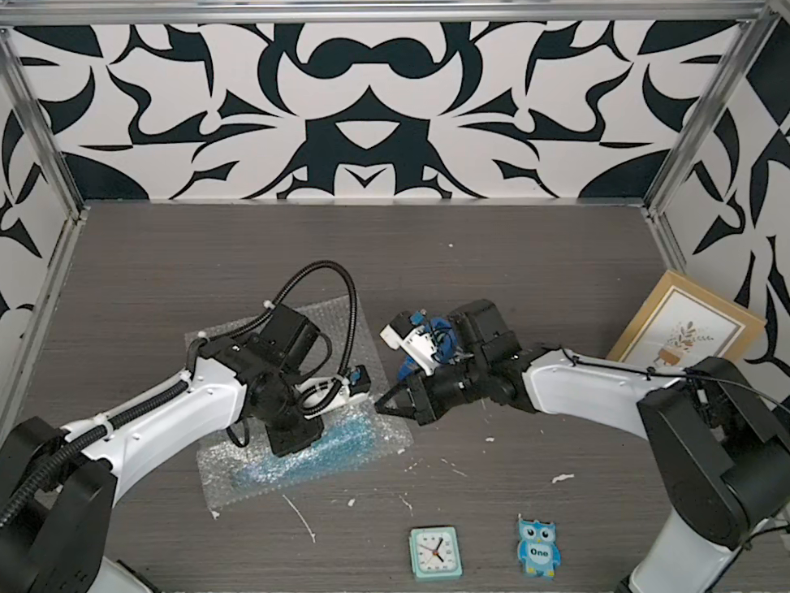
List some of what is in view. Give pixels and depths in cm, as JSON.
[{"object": "small teal alarm clock", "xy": [434, 547], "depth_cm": 80.6}, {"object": "blue owl figurine", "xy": [538, 550], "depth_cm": 81.1}]
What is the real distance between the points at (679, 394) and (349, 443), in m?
0.466
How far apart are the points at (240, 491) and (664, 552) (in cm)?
51.1
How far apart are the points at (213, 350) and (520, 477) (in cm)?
51.5
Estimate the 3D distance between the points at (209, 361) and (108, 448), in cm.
15.4
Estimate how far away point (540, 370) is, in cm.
66.5
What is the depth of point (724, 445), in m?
0.519
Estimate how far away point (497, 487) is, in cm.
87.9
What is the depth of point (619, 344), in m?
0.962
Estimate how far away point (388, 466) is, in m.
0.894
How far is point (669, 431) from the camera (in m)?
0.491
